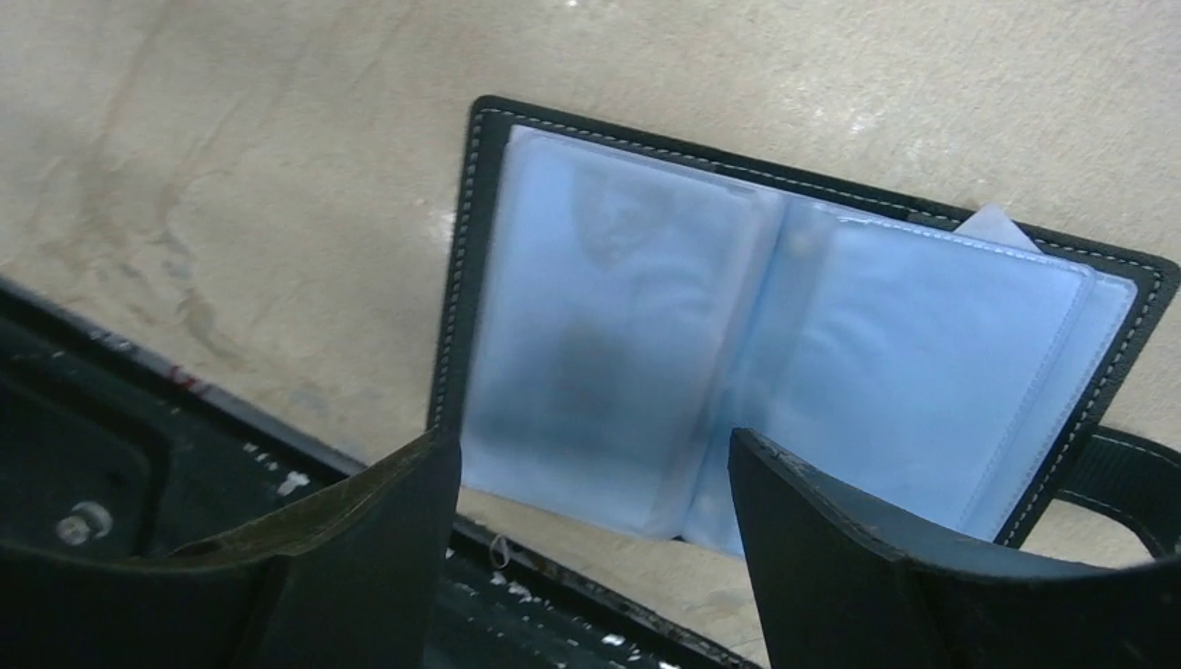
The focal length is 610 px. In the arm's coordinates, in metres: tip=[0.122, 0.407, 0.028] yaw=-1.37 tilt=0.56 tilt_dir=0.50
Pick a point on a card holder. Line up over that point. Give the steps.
Card holder: at (780, 321)
Spot straight below the gripper: (600, 434)
Gap right in the image ~ 0.043 m
Gap up in the image ~ 0.032 m
Image right, in the arm's axes = (cos(yaw), sin(yaw)) = (cos(-1.37), sin(-1.37)) = (0.199, -0.980)
Image up, in the arm's axes = (-sin(yaw), cos(yaw)) = (0.980, 0.199)
Move = gap right * image right + gap up * image up = 0.043 * (0.199, -0.980) + 0.032 * (0.980, 0.199) = (0.040, -0.036) m
Goal = tip + move = (0.122, 0.407) + (0.040, -0.036) = (0.162, 0.371) m
Length of the move = sqrt(0.040**2 + (-0.036)**2) = 0.054 m
Already lined up (within 0.02 m)? 0.054 >= 0.02, so no
